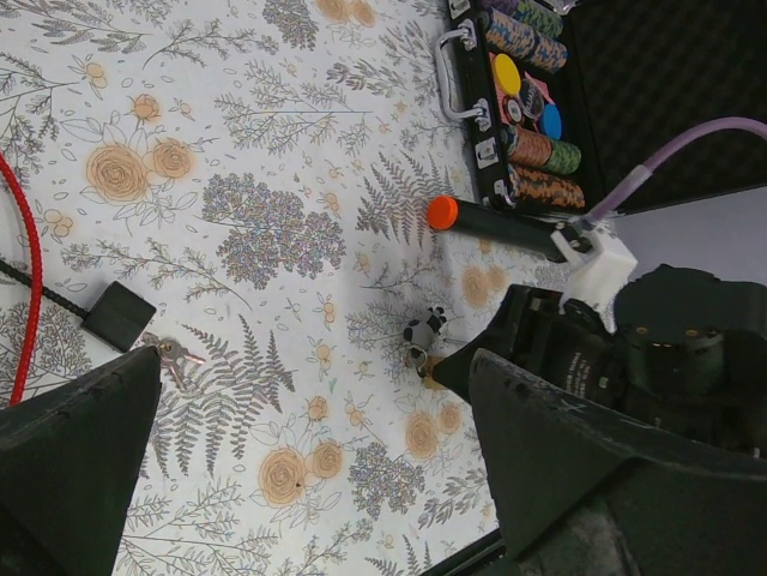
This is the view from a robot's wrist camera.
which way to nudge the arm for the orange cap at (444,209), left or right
Pretty sure it's right.
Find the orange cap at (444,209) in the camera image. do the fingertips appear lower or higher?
In the camera image, the fingertips appear lower than the orange cap at (444,209).
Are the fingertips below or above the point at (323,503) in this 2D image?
The fingertips appear above the point at (323,503) in the 2D image.
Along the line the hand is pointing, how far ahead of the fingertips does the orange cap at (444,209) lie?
I'd say 29.9 cm.
